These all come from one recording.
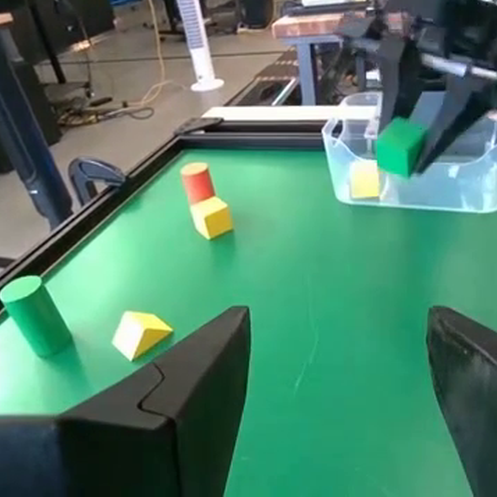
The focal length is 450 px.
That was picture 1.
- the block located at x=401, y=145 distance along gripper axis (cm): 23.7
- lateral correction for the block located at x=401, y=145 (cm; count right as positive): 6.1
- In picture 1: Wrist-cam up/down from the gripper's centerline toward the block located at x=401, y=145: up
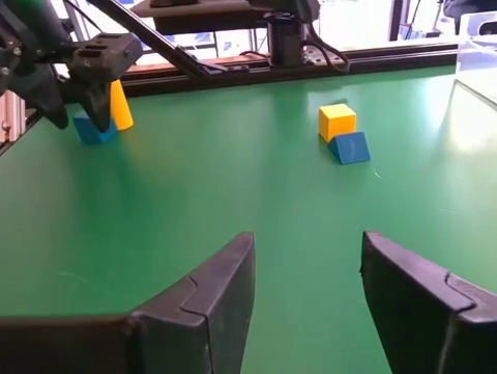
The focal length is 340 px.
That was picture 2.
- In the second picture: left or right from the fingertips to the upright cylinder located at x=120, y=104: left
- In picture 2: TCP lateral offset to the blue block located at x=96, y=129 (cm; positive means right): -21.4
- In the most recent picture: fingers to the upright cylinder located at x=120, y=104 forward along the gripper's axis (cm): 30.1
